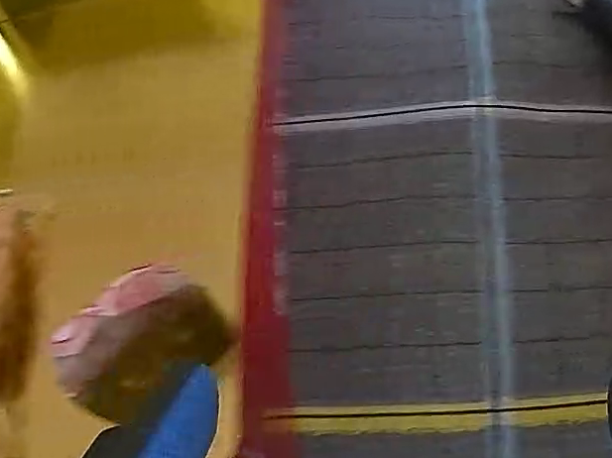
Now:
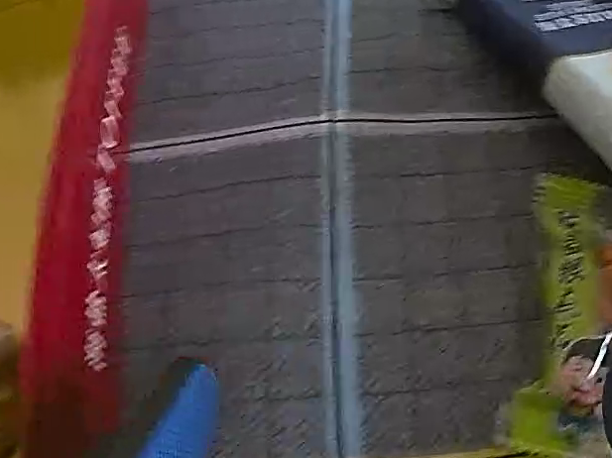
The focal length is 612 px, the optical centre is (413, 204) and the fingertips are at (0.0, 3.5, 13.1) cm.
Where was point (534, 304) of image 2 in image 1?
out of view
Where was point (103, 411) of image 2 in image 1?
[282, 354]
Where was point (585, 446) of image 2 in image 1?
out of view
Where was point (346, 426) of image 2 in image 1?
[501, 369]
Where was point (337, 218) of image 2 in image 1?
[489, 190]
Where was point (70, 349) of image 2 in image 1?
[265, 294]
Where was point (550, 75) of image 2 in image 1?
out of view
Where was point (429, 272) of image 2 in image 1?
[570, 239]
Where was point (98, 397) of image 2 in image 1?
[280, 339]
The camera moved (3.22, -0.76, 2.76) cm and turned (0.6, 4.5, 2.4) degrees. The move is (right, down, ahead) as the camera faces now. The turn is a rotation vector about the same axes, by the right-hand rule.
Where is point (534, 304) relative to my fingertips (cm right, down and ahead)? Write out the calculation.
Match in image 1: out of view, so can't triangulate
Estimated depth ≈ 17.2 cm
Right of the camera = (x − centre x) × depth / focal length = (534 − 413) × 17.2 / 612 = 3.4 cm
Down from the camera = (y − centre y) × depth / focal length = (304 − 204) × 17.2 / 612 = 2.8 cm
Offset = (right, down, depth) − fingertips = (3.4, 2.8, 17.2) − (0.0, 3.5, 13.1) = (3.4, -0.7, 4.1) cm
Would closing now pinch that exact spot? no
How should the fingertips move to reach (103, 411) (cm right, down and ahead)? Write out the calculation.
Match in image 1: (282, 354)
Lens distortion: too large to triangulate
Estimated depth ≈ 13.8 cm
Right of the camera ≈ -8.1 cm
Down from the camera ≈ 5.4 cm
Offset = (right, down, depth) − fingertips = (-8.1, 5.4, 13.8) − (0.0, 3.5, 13.1) = (-8.1, 1.9, 0.7) cm
Would closing now pinch that exact spot? no
